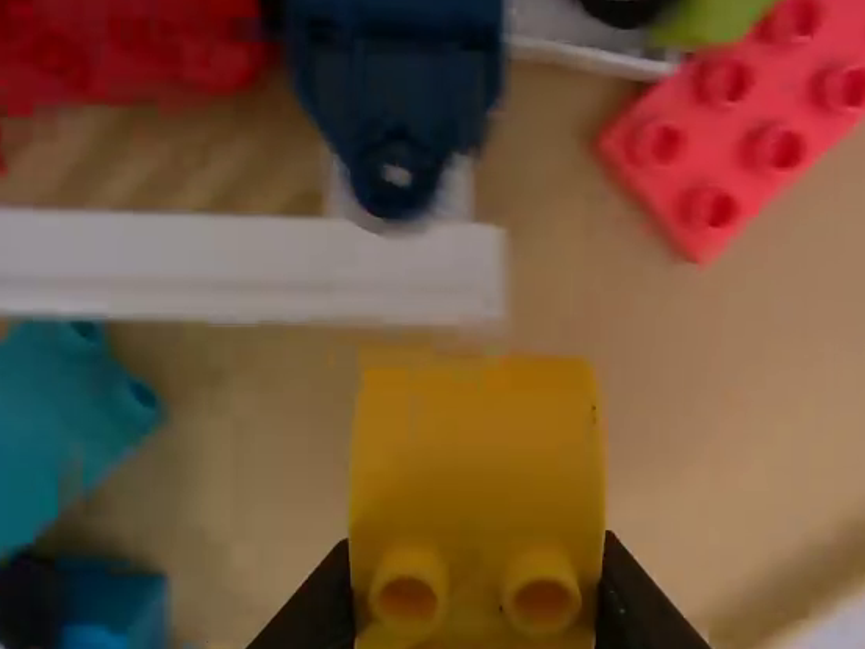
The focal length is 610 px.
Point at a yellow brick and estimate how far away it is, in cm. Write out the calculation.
Location: (479, 454)
Endpoints: (349, 530), (603, 541)
Apparent span = √((603 − 349)² + (541 − 530)²) = 254 px
Actual span ≈ 3.1 cm
Depth = focal length × actual span ÷ apparent span = 610 × 3.1 ÷ 254 = 7.4 cm
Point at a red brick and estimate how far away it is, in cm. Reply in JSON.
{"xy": [779, 116], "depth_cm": 11.4}
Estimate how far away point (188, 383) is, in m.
0.133
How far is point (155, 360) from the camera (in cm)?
13.1
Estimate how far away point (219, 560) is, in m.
0.142
